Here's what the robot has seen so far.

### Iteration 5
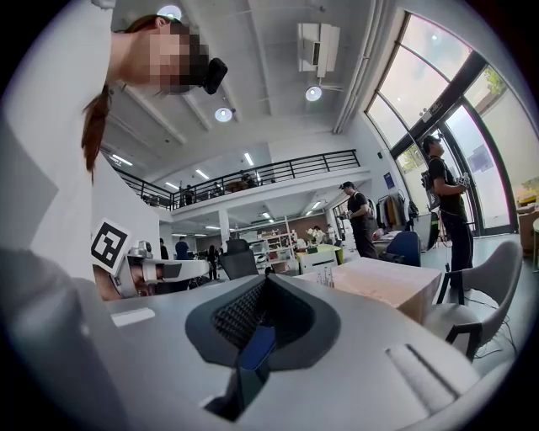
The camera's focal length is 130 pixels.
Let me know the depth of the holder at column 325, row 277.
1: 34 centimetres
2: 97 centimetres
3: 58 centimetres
3
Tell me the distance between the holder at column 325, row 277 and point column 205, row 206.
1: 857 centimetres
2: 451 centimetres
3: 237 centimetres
2
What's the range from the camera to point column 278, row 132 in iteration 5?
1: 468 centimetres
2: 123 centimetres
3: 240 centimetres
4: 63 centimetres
1

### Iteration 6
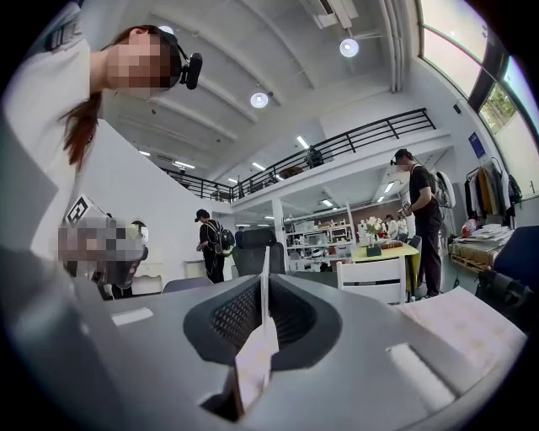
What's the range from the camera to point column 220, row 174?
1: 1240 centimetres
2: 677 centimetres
2
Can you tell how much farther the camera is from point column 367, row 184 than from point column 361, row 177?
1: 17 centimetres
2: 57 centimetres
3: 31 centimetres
2

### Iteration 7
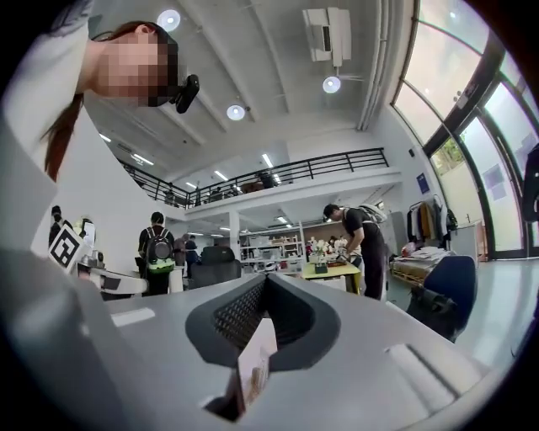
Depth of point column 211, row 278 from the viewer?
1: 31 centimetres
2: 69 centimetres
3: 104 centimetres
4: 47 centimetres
3
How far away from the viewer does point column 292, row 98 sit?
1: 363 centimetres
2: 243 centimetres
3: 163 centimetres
1
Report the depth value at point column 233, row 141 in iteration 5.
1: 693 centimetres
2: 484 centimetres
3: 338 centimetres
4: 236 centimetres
2
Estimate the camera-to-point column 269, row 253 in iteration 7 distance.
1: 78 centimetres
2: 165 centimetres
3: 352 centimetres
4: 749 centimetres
3
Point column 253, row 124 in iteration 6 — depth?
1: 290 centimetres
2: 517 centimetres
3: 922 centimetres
2
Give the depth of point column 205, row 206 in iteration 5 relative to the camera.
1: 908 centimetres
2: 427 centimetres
2
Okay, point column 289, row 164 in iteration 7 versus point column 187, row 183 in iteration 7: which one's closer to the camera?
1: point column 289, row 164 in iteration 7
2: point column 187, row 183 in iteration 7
1
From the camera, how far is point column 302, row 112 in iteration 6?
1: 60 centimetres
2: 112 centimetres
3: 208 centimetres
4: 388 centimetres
4
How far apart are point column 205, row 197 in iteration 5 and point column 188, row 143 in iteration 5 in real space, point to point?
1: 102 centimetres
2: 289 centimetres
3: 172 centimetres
2
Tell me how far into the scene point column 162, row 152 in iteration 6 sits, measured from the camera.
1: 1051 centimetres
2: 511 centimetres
2
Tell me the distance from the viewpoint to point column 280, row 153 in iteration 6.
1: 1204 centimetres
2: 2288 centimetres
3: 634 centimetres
3
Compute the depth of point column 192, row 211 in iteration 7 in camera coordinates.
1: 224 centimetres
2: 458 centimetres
2
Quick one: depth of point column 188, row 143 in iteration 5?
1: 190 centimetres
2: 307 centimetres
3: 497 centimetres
3
